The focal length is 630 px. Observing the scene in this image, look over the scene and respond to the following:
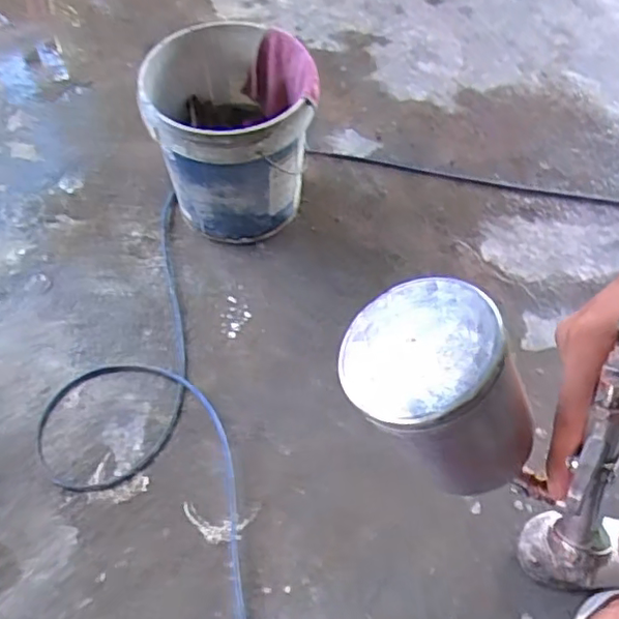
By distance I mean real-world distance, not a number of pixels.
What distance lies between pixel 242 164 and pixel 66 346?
1.673ft

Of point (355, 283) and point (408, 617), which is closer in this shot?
point (408, 617)

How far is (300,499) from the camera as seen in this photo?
1.07 meters

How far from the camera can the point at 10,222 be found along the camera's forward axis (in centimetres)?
148.2

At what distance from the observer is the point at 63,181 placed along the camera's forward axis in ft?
5.15

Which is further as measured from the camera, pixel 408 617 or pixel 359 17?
pixel 359 17

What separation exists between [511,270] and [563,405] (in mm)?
1077

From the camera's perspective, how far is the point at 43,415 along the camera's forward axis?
3.792ft

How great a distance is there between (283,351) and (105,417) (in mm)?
357

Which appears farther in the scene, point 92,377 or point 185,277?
point 185,277

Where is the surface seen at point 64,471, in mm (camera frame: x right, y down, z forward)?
(-427, 283, 1092)

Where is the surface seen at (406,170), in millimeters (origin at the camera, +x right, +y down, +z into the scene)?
(241, -346, 1557)

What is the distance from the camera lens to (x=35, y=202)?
5.011 feet

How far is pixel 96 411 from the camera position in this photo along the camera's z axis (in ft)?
3.85

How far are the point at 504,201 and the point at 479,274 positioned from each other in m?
0.22

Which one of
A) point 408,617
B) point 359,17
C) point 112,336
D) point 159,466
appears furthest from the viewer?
point 359,17

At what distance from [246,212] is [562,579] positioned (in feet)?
2.89

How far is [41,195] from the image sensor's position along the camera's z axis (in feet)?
5.08

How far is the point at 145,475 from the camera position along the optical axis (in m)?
1.10

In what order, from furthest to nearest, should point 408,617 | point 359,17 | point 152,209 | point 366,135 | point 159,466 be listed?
point 359,17 > point 366,135 > point 152,209 > point 159,466 > point 408,617

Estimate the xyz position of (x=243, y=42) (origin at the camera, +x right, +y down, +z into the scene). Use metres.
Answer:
(-0.137, -0.556, 1.305)

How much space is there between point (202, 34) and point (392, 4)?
981mm

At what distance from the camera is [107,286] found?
4.420 feet
